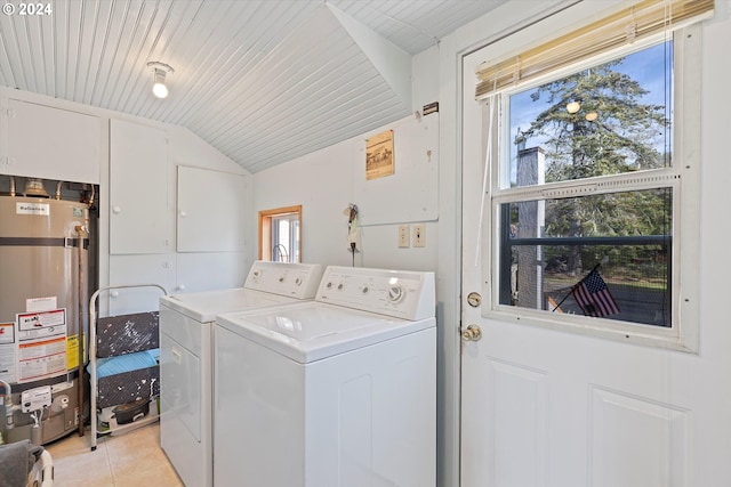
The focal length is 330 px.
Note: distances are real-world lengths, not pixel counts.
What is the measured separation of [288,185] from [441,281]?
167cm

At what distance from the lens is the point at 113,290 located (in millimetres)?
2568

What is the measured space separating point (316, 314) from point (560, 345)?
39.5 inches

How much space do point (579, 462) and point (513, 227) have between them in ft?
2.89

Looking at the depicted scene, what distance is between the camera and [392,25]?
62.4 inches

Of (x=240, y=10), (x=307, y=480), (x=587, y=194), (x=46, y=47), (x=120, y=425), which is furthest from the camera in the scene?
(x=120, y=425)

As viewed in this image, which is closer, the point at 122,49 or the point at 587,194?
the point at 587,194

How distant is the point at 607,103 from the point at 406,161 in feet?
2.98

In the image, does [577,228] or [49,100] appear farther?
[49,100]

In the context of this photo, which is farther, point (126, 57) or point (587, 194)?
point (126, 57)

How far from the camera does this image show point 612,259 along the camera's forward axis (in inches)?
44.8

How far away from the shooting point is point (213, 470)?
5.11ft

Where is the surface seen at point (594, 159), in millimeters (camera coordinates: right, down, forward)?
(815, -301, 1177)

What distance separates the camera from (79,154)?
242 centimetres

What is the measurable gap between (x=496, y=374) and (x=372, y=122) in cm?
149

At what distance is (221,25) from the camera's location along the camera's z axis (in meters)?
1.60

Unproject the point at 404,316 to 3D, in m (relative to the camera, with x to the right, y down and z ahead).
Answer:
(0.17, 0.32, 1.43)

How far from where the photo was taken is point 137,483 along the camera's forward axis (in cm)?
181

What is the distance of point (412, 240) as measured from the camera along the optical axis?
1793mm

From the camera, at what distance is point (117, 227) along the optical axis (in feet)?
8.44

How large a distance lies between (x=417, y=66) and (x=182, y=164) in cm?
221

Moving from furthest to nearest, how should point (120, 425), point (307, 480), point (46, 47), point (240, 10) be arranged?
1. point (120, 425)
2. point (46, 47)
3. point (240, 10)
4. point (307, 480)

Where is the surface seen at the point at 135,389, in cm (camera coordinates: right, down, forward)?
(-161, 102, 232)
